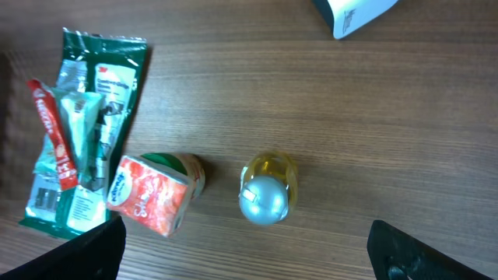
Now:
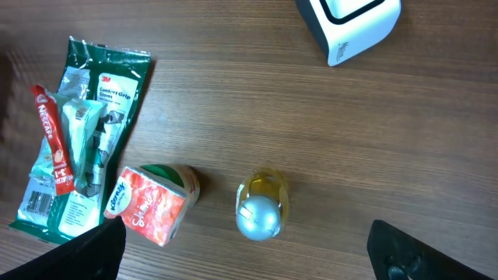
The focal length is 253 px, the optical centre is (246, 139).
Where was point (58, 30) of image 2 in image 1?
[53, 23]
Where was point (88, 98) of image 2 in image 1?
[87, 90]
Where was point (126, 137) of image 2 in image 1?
[127, 128]
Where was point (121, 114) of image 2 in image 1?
[121, 105]
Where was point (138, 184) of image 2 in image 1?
[138, 173]
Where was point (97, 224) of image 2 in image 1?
[103, 219]
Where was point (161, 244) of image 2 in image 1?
[165, 234]
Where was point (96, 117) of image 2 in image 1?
[95, 109]
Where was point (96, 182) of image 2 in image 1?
[100, 175]
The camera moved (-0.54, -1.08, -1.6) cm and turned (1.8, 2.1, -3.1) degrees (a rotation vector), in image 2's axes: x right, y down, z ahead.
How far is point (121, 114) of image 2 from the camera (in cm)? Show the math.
Match in image 1: (121, 105)
Lens distortion: small
With the camera's turn undone = (121, 105) rotated by (-1.8, -2.1, 3.1) degrees = (112, 105)
Parallax in x = 112 - 121 = -9 px, too small to triangulate
Depth ≈ 35.7 cm
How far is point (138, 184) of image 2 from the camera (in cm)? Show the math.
Match in image 1: (138, 173)
Lens distortion: small
With the camera's turn undone = (138, 173) rotated by (-1.8, -2.1, 3.1) degrees = (124, 175)
Parallax in x = 124 - 138 = -14 px
Pixels from centre = 124 - 246 = -122 px
Depth = (focal length · move right - pixels from centre · move ahead) / parallax = (253 · (-0.54) - (-122) · (-1.6)) / (-14) = (-136.62 - 195.2) / (-14) = -331.82 / (-14) = 23.7 cm
